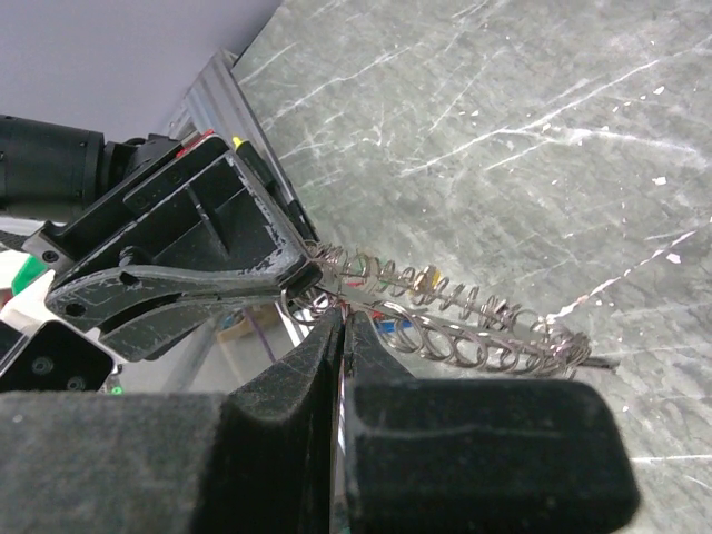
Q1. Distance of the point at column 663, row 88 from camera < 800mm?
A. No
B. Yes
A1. B. Yes

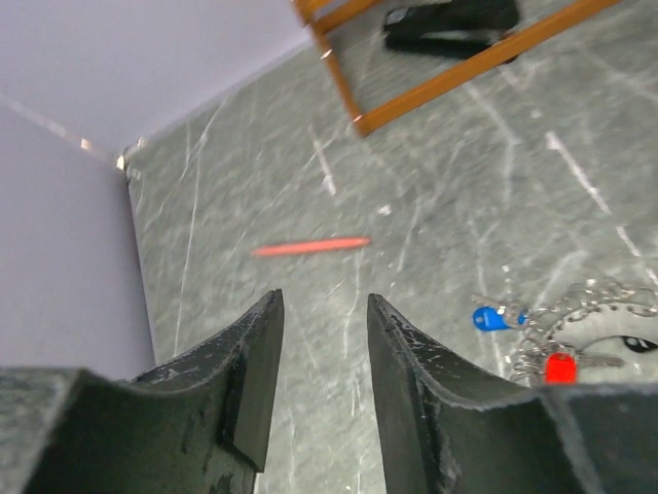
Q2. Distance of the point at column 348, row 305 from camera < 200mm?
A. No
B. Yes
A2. A. No

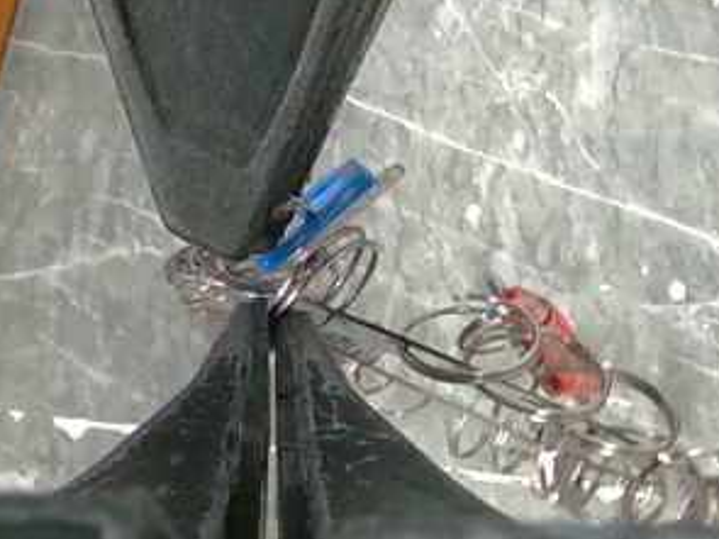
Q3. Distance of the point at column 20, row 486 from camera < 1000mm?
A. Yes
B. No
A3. A. Yes

